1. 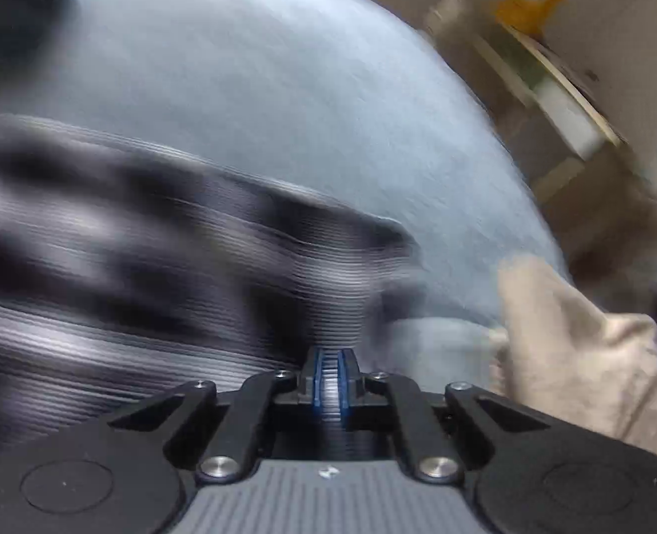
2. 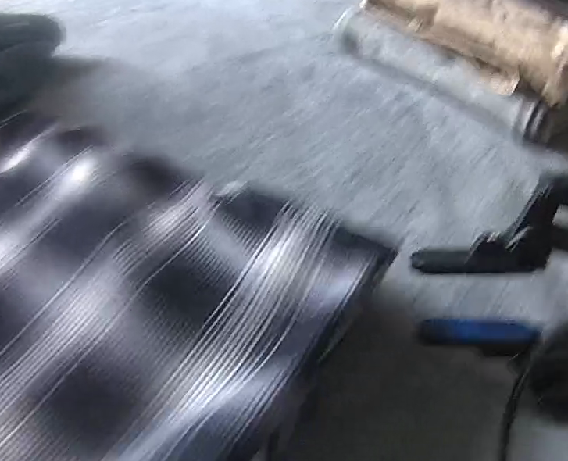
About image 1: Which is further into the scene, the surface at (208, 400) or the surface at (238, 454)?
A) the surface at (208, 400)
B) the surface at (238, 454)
A
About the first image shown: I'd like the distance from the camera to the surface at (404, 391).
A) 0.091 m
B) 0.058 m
A
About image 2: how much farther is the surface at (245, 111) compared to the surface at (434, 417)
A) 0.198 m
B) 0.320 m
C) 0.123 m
A
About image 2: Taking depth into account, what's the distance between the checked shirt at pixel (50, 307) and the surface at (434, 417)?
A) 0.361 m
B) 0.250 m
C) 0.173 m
C
